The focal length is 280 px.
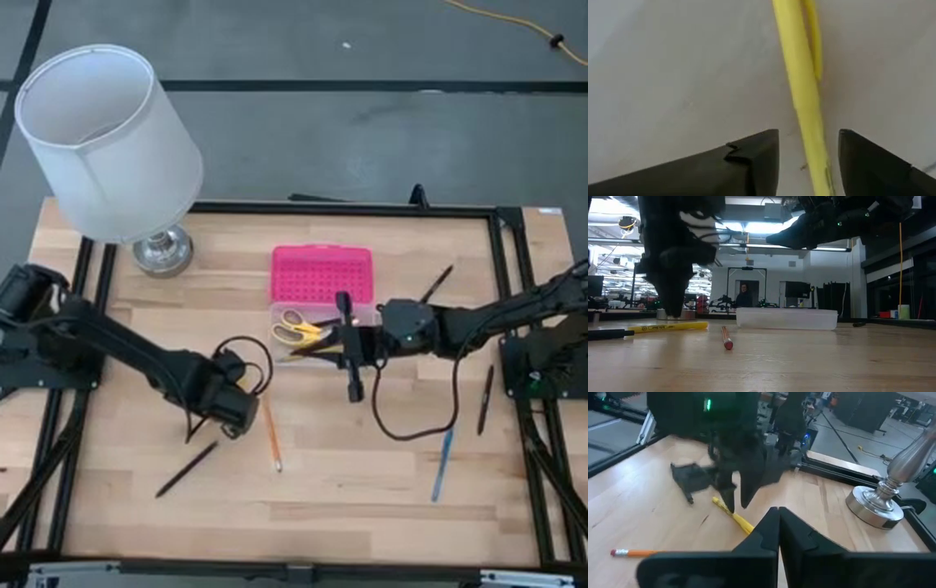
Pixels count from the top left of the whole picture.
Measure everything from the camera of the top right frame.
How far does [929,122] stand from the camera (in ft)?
0.417

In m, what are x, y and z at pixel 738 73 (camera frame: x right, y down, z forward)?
(-0.011, -0.012, 0.134)

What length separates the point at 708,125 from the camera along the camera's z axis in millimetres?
139

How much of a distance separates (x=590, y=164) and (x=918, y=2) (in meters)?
0.177

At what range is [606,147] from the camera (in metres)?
0.147

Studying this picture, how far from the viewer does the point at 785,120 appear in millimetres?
135

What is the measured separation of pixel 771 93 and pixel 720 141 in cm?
3.5

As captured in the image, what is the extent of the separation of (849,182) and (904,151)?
53mm

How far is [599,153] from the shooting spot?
148 millimetres

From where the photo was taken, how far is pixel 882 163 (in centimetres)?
7.5

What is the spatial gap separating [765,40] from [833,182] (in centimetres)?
7.4

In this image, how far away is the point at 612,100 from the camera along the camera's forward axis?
0.144m

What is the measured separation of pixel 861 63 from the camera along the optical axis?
127mm

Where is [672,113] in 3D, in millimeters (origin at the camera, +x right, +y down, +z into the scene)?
(-44, 7, 141)
